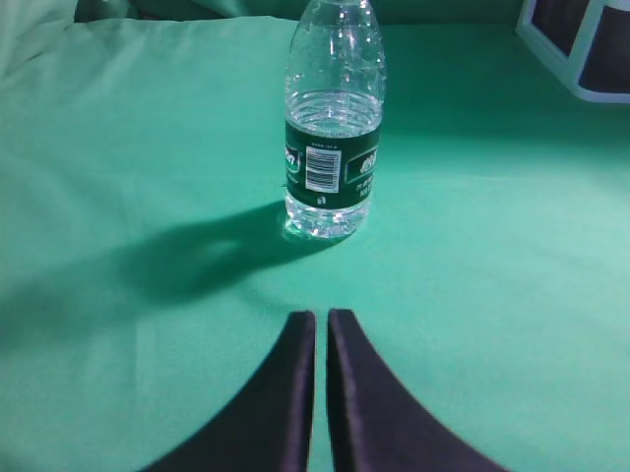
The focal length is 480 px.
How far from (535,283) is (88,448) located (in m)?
0.267

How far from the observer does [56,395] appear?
0.242 m

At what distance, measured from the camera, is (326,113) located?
0.918ft

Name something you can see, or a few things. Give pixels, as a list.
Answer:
- water bottle (334,127)

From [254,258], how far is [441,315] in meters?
0.124

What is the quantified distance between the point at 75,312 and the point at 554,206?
342 mm

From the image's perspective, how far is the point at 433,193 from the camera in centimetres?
38.5

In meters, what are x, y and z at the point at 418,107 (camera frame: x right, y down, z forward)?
(0.107, -0.116, 0.501)

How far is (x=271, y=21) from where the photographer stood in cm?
69.3

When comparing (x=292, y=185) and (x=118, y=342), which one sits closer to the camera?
(x=118, y=342)

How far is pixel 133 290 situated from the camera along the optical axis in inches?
11.68

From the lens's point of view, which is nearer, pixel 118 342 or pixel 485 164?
pixel 118 342

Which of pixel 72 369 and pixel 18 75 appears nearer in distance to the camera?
pixel 72 369

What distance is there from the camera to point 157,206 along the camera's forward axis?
36.2cm

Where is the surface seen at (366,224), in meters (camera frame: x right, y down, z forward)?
(0.038, 0.003, 0.352)

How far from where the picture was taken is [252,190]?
38.2 centimetres

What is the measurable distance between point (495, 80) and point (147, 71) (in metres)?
0.398

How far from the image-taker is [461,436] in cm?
23.2
